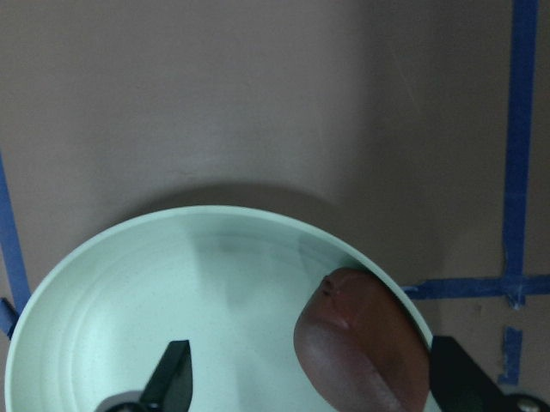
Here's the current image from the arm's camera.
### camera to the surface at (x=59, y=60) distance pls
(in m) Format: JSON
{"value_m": 0.176}

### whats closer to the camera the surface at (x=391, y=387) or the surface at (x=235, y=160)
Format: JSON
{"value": "surface at (x=391, y=387)"}

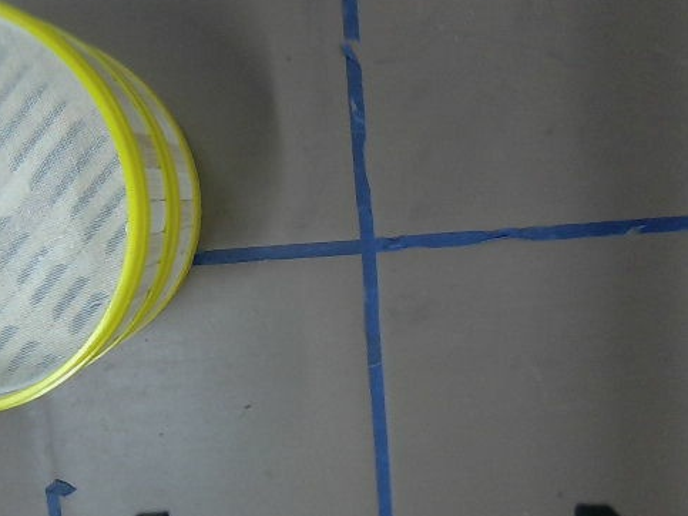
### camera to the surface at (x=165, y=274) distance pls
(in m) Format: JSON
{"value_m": 0.385}

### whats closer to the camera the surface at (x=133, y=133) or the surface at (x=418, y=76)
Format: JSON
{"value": "surface at (x=133, y=133)"}

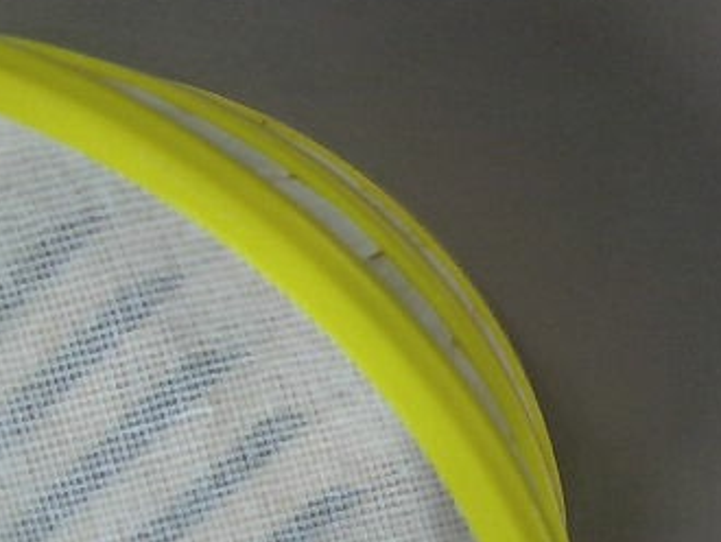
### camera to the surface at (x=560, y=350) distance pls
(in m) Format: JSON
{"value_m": 0.233}

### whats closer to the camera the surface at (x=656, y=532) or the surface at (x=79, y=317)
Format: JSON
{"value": "surface at (x=79, y=317)"}

